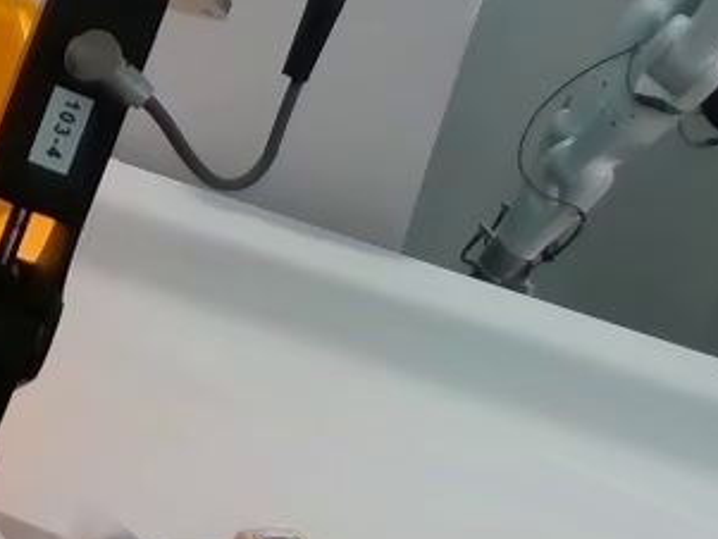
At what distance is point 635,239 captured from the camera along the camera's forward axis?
7.503 ft

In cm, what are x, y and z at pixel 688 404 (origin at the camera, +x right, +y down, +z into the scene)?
(15.2, 6.3, 69.7)

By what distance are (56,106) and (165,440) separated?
0.620ft

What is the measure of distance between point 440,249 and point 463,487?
6.299 ft

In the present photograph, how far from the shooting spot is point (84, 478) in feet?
1.430

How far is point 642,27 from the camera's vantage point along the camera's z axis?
203.8 cm

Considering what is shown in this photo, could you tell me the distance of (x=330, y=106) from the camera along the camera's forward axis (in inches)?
33.10

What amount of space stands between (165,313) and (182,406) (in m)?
0.092

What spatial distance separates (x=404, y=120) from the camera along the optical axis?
843 millimetres

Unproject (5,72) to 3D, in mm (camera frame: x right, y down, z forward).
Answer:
(-123, -69, 500)

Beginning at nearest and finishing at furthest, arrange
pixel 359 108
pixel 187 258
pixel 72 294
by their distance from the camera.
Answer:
pixel 72 294 < pixel 187 258 < pixel 359 108

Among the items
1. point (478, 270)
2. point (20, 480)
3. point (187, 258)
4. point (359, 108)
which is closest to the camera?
point (20, 480)

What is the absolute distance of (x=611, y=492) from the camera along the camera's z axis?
0.562 meters

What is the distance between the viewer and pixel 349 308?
2.226ft

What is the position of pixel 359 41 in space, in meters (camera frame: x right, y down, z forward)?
(0.000, -0.130, 0.830)

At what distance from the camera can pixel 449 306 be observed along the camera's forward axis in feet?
2.399

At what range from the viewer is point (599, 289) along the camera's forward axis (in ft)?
7.595

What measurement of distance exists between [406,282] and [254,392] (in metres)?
0.216

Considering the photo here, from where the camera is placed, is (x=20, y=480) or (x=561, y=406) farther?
(x=561, y=406)

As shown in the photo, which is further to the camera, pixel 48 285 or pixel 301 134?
pixel 301 134

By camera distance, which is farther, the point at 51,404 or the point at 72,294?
the point at 72,294

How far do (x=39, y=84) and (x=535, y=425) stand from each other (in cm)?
33.9

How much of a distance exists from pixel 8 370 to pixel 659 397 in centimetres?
43.4
